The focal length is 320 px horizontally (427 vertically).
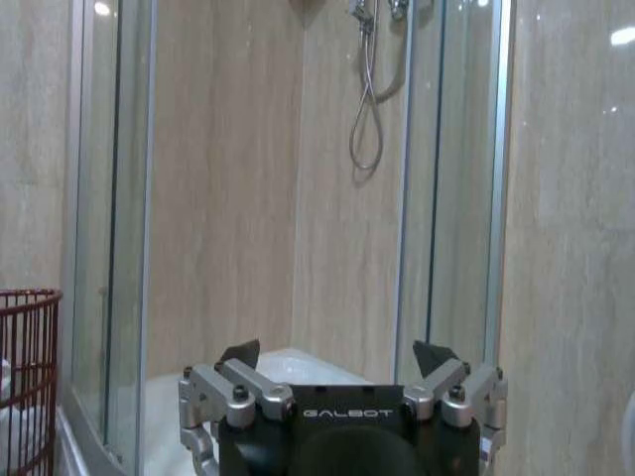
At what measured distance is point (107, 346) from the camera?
67.3cm

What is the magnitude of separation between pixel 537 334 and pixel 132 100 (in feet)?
3.464

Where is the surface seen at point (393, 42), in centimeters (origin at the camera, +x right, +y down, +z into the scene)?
(26.6, -56.2, 119.9)

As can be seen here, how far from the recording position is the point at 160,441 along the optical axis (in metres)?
0.886

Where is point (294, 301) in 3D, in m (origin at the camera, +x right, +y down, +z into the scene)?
(-0.122, 0.193, 1.472)

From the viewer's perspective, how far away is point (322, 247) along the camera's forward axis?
1.373 m

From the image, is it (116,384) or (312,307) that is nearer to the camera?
(116,384)

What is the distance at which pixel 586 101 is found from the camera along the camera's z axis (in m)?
0.805

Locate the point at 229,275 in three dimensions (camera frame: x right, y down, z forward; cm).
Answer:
(-35.8, 8.8, 127.4)

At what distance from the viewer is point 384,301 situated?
1.173 m

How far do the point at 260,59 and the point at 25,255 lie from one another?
930 millimetres

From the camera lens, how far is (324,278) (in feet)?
4.456

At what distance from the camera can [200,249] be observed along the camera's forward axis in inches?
46.58

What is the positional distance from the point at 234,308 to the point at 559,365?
3.481 feet

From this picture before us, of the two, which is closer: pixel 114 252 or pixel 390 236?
pixel 114 252

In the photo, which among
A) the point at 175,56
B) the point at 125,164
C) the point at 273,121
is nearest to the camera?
the point at 125,164

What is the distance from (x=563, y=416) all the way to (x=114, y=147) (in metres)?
1.156

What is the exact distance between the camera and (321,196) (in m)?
1.389

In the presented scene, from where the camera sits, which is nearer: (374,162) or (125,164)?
(125,164)

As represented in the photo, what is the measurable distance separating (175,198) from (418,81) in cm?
83.9

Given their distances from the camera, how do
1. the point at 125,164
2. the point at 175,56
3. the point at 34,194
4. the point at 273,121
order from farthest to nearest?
the point at 273,121 > the point at 175,56 > the point at 34,194 > the point at 125,164

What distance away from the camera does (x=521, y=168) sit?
2.923 ft

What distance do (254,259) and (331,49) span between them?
0.748 m
